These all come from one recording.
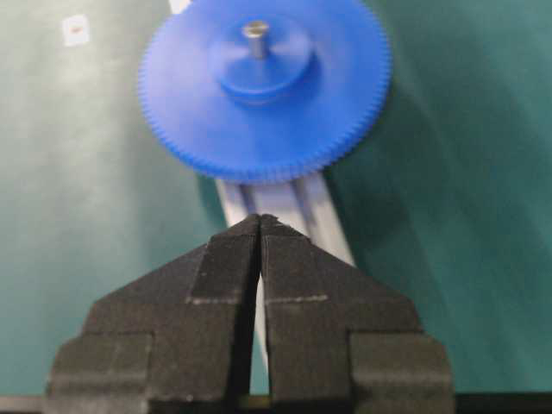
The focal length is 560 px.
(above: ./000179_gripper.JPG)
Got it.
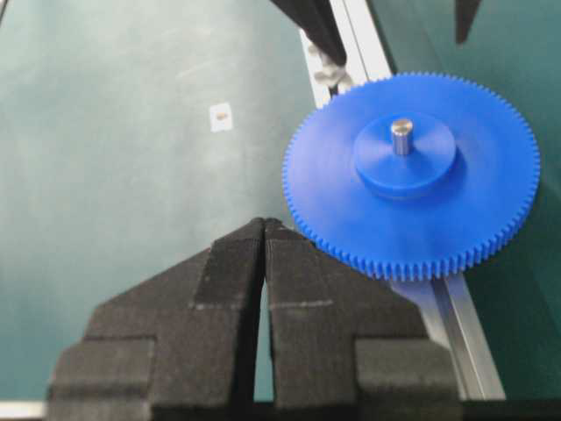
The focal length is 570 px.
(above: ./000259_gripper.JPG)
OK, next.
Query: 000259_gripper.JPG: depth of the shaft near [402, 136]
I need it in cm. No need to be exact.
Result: 32 centimetres.
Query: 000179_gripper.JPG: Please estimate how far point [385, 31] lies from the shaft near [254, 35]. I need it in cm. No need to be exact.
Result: 13 centimetres.
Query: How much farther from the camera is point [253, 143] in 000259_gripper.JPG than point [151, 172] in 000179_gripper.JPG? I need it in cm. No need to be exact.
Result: 8 centimetres.
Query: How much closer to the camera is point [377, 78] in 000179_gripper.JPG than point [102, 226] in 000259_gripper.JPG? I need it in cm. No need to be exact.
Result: 12 centimetres.
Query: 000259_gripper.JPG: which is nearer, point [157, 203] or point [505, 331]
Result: Point [505, 331].
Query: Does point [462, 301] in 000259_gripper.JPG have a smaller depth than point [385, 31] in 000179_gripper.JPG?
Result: Yes.
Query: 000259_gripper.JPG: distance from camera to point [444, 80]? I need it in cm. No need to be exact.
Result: 36 centimetres.
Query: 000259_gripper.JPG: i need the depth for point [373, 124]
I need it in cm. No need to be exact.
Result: 35 centimetres.
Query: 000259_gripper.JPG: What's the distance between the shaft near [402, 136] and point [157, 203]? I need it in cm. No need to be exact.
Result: 21 centimetres.
